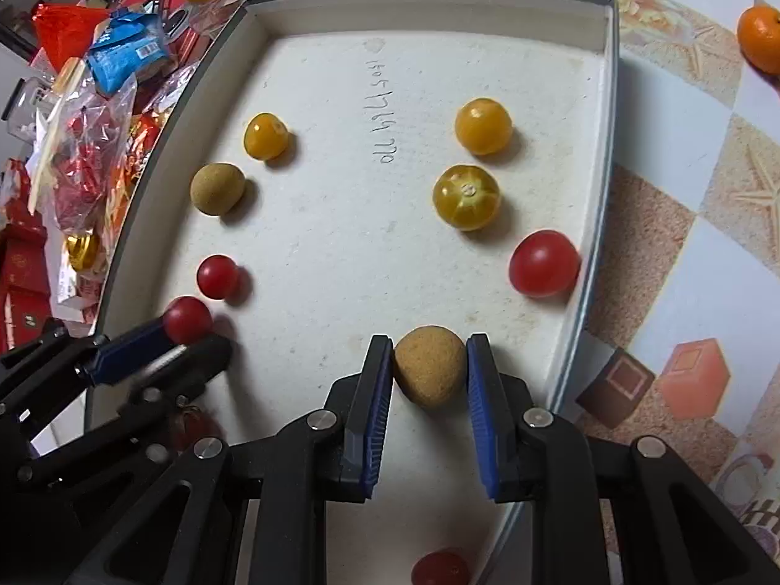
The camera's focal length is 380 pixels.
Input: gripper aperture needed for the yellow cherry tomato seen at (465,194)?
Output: 2.2 cm
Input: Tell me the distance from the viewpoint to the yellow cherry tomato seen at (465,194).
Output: 12.1 cm
